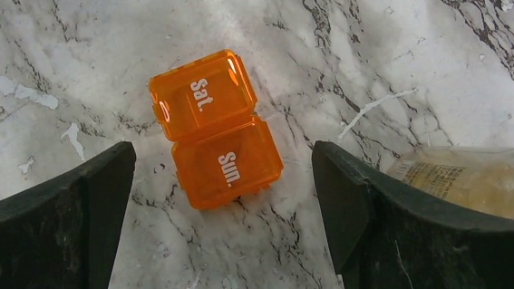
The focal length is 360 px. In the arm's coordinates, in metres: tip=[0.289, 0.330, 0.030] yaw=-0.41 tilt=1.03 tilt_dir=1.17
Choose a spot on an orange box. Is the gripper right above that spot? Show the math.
Orange box: pixel (215, 130)
Going straight down, the gripper lands at: (222, 147)
Error right in the image ≈ -0.002 m
Error up in the image ≈ 0.007 m
Image right, in the arm's axes = (cos(yaw), sin(yaw)) = (cos(-0.41), sin(-0.41)) = (0.917, -0.399)
Image up, in the arm's axes = (-sin(yaw), cos(yaw)) = (0.399, 0.917)
Move = error right · image right + error up · image up = -0.002 · (0.917, -0.399) + 0.007 · (0.399, 0.917) = (0.001, 0.007) m
Goal = tip + move = (0.289, 0.330) + (0.001, 0.007) = (0.290, 0.337) m
Length of the move = √(0.001² + 0.007²) = 0.007 m
Lined up (within 0.02 m)? 0.007 < 0.02, so yes
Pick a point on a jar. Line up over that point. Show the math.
Jar: pixel (465, 177)
Going straight down, the gripper lands at: (222, 147)
Error right in the image ≈ 0.076 m
Error up in the image ≈ -0.011 m
Image right, in the arm's axes = (cos(yaw), sin(yaw)) = (cos(-0.41), sin(-0.41)) = (0.917, -0.399)
Image up, in the arm's axes = (-sin(yaw), cos(yaw)) = (0.399, 0.917)
Move = error right · image right + error up · image up = 0.076 · (0.917, -0.399) + (-0.011) · (0.399, 0.917) = (0.065, -0.040) m
Goal = tip + move = (0.289, 0.330) + (0.065, -0.040) = (0.354, 0.290) m
Length of the move = √(0.065² + (-0.040)²) = 0.076 m
Lined up before moving (within 0.02 m)? 0.076 ≥ 0.02, so no
